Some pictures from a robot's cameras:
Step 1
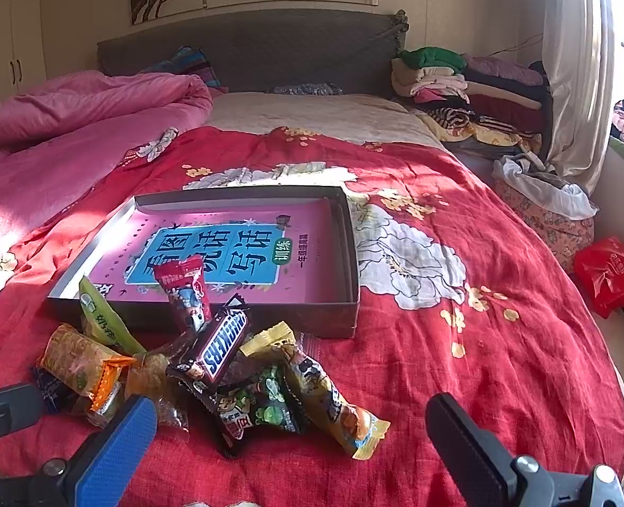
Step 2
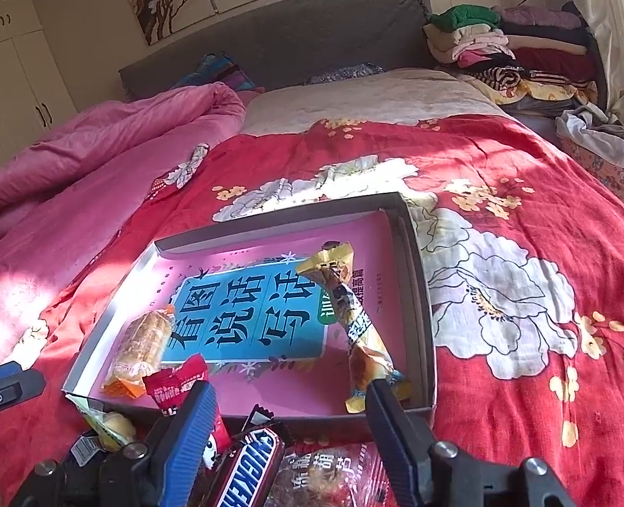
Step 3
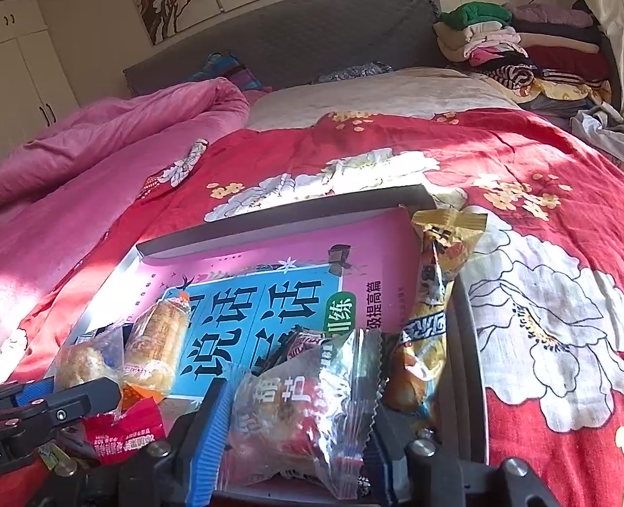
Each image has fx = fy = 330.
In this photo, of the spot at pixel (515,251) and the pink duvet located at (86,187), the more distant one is the pink duvet located at (86,187).
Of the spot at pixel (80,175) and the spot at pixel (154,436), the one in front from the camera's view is the spot at pixel (154,436).
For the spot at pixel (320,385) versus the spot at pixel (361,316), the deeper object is the spot at pixel (361,316).
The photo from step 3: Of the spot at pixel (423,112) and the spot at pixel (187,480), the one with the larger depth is the spot at pixel (423,112).
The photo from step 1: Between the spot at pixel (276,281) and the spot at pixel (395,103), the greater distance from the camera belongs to the spot at pixel (395,103).
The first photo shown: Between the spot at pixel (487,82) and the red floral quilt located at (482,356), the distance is 180.9 centimeters.
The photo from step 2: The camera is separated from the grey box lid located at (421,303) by 20.3 centimeters.
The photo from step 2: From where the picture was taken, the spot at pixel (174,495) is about 5.7 centimeters away.
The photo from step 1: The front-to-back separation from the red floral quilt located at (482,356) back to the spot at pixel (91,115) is 44.9 centimeters.
